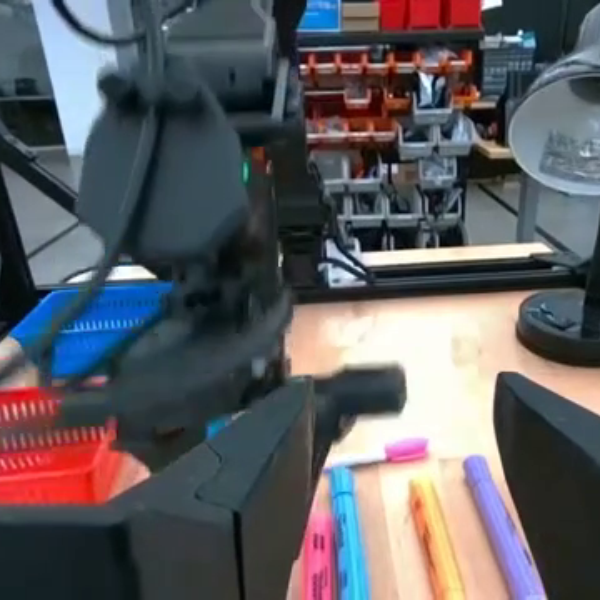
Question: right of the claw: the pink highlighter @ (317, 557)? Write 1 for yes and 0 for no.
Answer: 0

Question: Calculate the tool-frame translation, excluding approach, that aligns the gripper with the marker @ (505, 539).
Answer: 86 mm right; 196 mm down

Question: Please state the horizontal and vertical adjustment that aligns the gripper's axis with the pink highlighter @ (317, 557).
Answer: 29 mm left; 201 mm down

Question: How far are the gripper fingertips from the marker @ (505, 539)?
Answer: 267 mm

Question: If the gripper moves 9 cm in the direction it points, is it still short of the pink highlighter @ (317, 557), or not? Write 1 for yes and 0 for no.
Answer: 1

